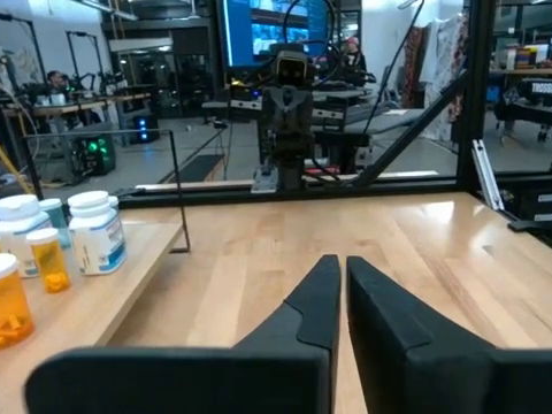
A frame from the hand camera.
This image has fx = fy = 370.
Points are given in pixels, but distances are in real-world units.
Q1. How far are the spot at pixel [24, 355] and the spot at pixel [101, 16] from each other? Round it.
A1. 555 cm

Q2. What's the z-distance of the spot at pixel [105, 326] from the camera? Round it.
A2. 33 cm

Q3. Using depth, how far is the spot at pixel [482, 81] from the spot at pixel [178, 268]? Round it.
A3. 62 cm

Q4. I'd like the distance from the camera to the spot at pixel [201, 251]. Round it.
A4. 56 cm

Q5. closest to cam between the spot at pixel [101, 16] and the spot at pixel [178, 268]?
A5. the spot at pixel [178, 268]

